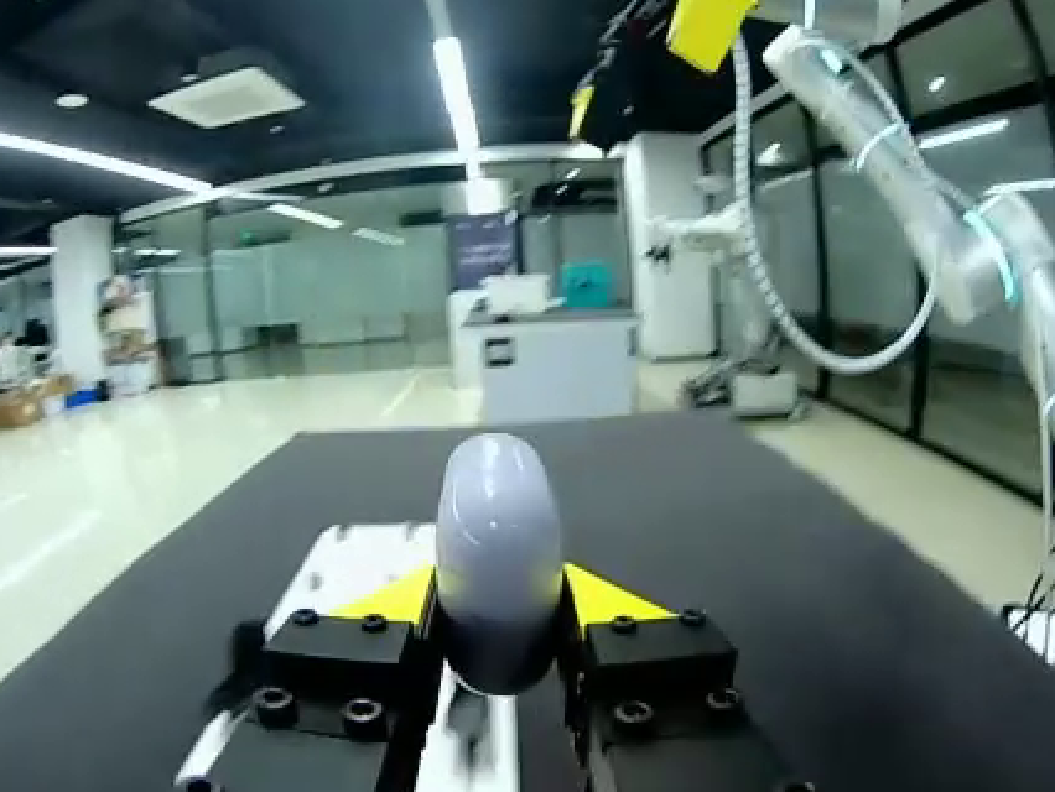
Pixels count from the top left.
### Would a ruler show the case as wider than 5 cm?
no

